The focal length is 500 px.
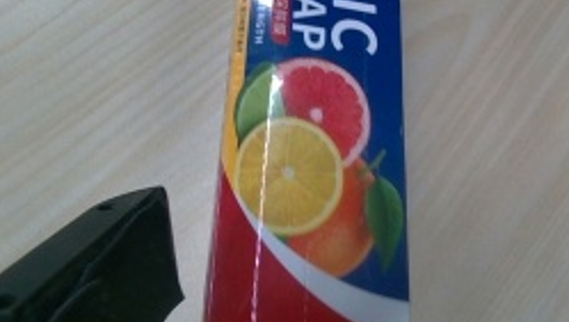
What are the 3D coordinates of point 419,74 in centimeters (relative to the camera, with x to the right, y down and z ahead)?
(5.6, -3.6, 20.1)

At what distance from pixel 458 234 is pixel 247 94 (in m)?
0.100

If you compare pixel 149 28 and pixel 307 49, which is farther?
pixel 149 28

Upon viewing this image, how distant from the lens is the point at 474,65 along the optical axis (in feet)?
0.667

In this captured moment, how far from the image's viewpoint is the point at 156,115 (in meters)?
0.192

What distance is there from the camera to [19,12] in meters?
0.203

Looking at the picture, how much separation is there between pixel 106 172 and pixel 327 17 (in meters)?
0.097

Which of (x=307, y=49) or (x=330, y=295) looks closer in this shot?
(x=330, y=295)

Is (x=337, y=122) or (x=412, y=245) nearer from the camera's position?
(x=337, y=122)

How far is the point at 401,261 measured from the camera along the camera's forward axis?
0.120 meters

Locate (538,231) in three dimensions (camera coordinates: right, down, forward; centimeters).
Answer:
(9.9, 2.8, 18.1)

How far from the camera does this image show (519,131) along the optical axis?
19.4 cm

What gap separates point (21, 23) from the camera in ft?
0.661

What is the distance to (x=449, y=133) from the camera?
0.193 metres

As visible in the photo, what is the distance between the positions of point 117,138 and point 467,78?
139 mm

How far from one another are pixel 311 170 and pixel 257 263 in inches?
1.04

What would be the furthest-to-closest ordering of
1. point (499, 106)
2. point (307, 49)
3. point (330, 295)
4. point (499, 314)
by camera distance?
point (499, 106) > point (499, 314) > point (307, 49) > point (330, 295)

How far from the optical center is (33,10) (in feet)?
0.668

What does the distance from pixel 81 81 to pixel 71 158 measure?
3.0 cm

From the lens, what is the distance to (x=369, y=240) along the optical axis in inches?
4.73

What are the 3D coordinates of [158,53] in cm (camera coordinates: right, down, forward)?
(-4.7, -4.1, 20.0)

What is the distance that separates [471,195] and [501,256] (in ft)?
0.085

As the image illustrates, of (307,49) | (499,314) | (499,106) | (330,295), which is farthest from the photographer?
(499,106)
